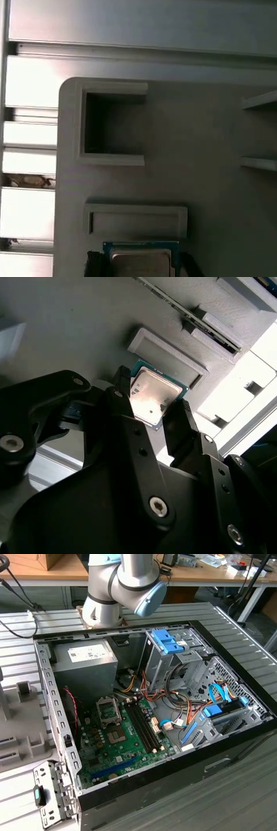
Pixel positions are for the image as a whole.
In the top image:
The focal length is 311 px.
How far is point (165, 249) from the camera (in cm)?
14.6
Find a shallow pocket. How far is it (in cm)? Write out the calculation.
Position in the image: (138, 221)
Opposite edges: (83, 221), (187, 225)
Apparent size = √((187 - 83)² + (225 - 221)²) = 104 px
Physical size ≈ 5.7 cm
Distance = focal length · physical size / apparent size = 311 · 5.7 / 104 = 17.0 cm
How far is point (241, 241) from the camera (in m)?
0.184
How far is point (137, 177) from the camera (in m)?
0.181
